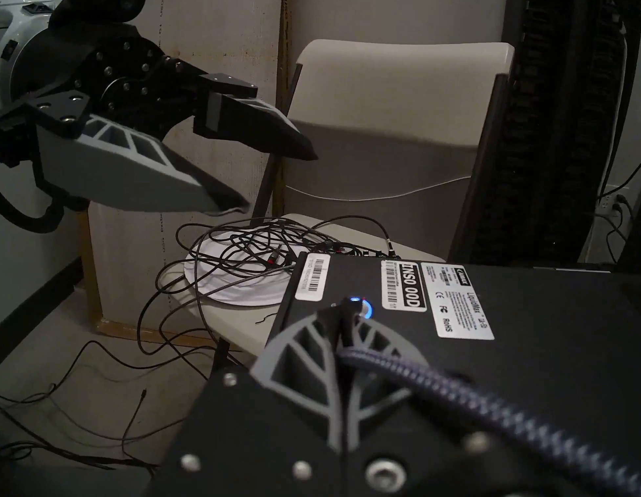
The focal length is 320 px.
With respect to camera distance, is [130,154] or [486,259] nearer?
[130,154]

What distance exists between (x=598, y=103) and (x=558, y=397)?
3.135ft

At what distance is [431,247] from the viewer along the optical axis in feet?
3.561

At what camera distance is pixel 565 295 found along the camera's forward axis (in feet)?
0.612

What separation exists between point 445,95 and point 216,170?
0.609 m

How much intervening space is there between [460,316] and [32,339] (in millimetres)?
1378

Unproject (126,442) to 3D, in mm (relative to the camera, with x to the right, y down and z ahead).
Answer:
(-487, 486, 736)

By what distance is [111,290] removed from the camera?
1034mm

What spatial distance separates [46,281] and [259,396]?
1445 millimetres

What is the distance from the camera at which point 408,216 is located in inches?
41.48

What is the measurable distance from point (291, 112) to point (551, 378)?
0.745 m

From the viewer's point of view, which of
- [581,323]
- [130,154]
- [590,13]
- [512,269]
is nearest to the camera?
[130,154]

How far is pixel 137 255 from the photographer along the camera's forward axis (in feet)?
3.207

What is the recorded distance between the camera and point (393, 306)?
0.181m

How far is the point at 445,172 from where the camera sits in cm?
97.3

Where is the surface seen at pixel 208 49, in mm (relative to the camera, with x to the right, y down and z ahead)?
(-296, -512, 768)

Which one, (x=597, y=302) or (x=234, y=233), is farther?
(x=234, y=233)

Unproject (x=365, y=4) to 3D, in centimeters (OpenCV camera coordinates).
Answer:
(11.8, -66.6, 78.0)

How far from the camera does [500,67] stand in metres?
0.501

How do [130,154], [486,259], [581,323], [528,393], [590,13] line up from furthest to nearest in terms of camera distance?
[486,259] → [590,13] → [581,323] → [528,393] → [130,154]

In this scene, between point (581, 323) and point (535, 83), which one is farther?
point (535, 83)

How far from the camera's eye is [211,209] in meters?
0.117

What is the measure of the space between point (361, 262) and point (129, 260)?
0.994 m
